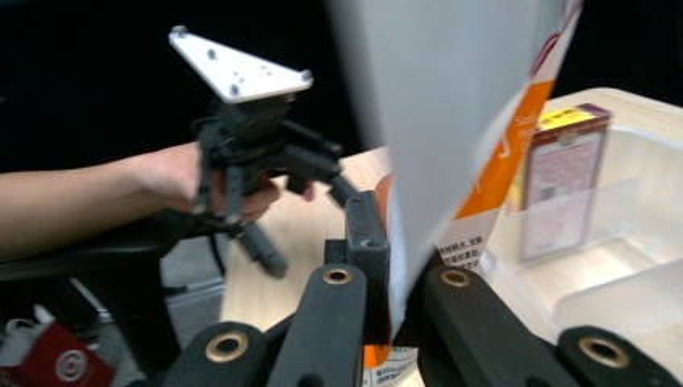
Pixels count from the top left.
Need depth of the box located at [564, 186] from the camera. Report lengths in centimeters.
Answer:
Estimated at 26.0 centimeters.
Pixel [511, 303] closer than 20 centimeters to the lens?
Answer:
No.
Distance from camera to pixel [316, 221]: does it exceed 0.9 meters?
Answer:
No.
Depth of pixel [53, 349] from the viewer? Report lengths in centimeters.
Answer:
Roughly 91.6 centimeters from the viewpoint.
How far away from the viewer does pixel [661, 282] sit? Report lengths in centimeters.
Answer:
Estimated at 20.3 centimeters.
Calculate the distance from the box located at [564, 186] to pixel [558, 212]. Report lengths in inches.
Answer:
0.8 inches or so.
